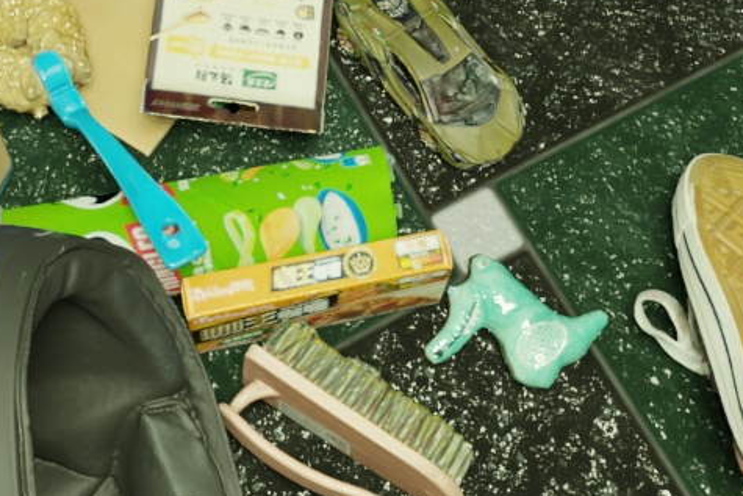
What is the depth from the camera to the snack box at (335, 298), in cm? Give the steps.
Edge pixels: (184, 315), (455, 262)
Physical size parallel to the image plane ≈ 16.2 cm
Size in pixels = √((455 − 184)² + (315 − 262)²) = 276 px
Focal length ≈ 1440 px
Distance = focal length × physical size ÷ size in pixels = 1440 × 16.2 ÷ 276 = 84.5 cm
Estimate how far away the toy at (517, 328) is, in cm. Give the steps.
Edge pixels: (447, 288), (585, 354)
Physical size parallel to the image plane ≈ 9.3 cm
Size in pixels = √((585 − 447)² + (354 − 288)²) = 153 px
Distance = focal length × physical size ÷ size in pixels = 1440 × 9.3 ÷ 153 = 87.5 cm
